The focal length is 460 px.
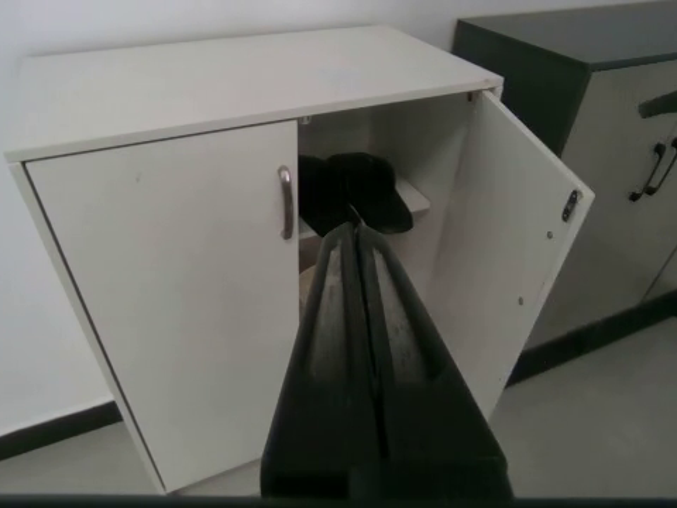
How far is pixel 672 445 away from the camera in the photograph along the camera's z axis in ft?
4.071

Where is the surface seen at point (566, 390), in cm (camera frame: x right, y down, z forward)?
(64.0, 38.3, 131.2)

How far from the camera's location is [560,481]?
1.130 metres

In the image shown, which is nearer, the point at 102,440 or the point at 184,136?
the point at 184,136

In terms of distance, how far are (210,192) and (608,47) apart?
0.700 meters

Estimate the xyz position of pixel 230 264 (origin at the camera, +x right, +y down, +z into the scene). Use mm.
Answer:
(-138, 13, 580)

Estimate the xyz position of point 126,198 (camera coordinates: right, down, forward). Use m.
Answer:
(-0.223, -0.059, 0.471)

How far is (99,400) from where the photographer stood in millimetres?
980

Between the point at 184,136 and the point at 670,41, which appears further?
the point at 670,41

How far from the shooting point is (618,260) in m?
1.111

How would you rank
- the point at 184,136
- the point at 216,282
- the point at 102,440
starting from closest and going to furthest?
the point at 184,136, the point at 216,282, the point at 102,440

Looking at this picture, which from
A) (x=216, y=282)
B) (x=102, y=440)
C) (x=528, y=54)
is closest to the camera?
(x=216, y=282)

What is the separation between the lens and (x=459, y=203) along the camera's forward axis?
0.769 m

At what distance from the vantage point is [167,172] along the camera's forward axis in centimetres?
47.5

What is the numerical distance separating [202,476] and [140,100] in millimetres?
683

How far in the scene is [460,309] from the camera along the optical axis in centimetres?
82.3

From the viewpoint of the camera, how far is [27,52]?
0.591m

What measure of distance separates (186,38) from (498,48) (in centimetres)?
52.2

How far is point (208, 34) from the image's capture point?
0.674 m

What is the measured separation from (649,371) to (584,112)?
3.336 ft

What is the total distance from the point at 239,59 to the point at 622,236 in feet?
2.972

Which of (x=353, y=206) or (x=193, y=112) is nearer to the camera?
(x=193, y=112)

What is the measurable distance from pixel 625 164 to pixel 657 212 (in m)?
0.266
